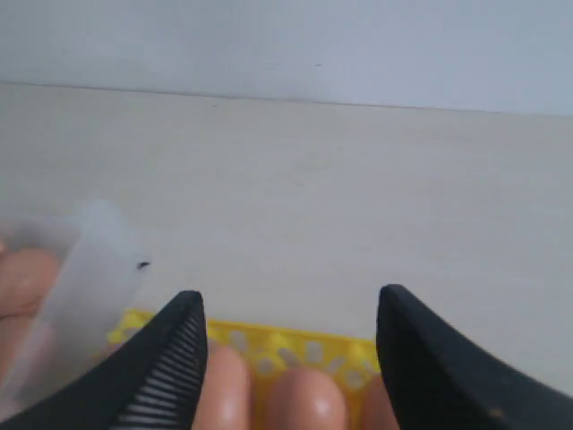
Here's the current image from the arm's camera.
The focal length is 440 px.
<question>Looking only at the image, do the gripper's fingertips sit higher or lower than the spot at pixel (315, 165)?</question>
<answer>In the image, the gripper's fingertips appear lower than the spot at pixel (315, 165).</answer>
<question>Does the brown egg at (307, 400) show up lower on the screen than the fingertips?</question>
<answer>Yes.</answer>
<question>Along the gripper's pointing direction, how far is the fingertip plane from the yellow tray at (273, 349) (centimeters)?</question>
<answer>12 centimeters.</answer>
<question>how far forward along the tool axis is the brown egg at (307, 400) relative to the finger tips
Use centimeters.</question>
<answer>6 centimeters.</answer>
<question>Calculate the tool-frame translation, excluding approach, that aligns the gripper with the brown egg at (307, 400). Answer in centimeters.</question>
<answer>Right 1 centimeter; down 8 centimeters.</answer>
